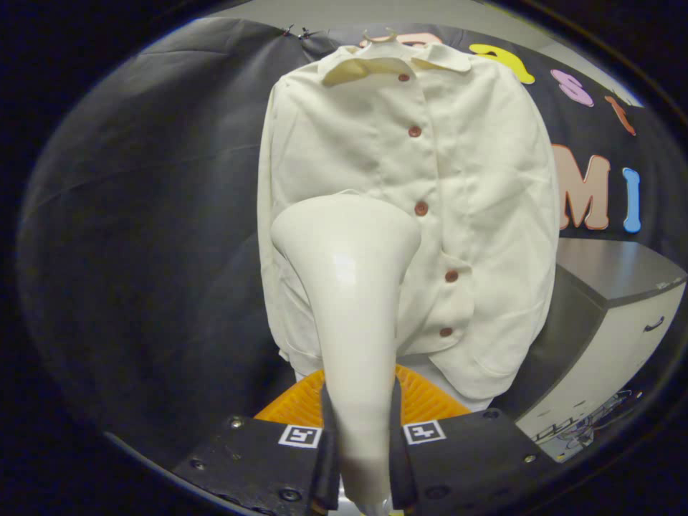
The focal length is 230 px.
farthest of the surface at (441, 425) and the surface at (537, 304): The surface at (537, 304)
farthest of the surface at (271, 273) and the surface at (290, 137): The surface at (271, 273)
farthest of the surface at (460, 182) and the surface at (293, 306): The surface at (293, 306)
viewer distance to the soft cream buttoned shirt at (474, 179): 0.188 m
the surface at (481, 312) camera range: 0.208 m
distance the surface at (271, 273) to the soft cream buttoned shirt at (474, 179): 0.251 m
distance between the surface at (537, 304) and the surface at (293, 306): 0.285 m
